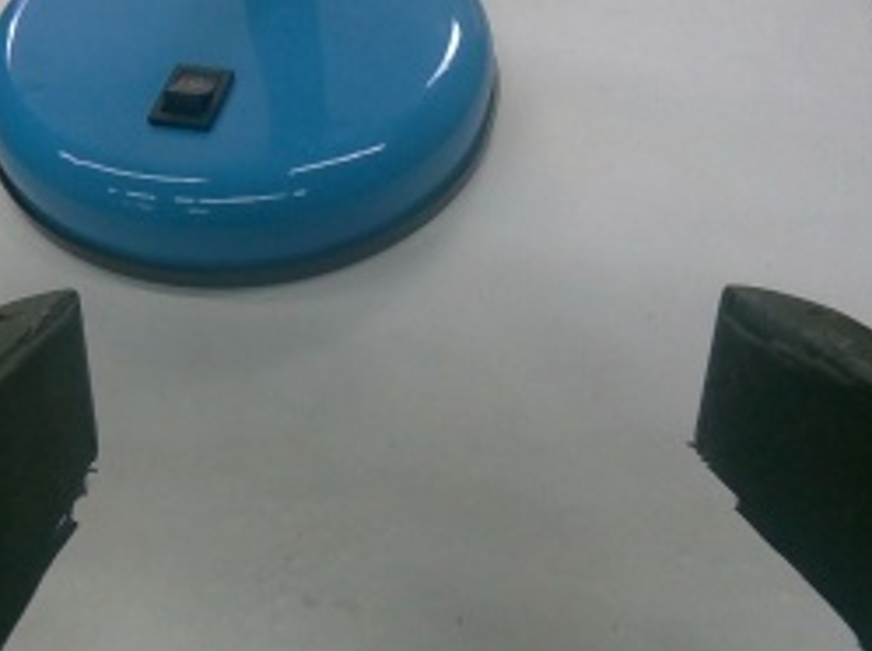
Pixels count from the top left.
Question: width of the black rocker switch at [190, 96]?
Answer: My estimate is 1.4 cm.

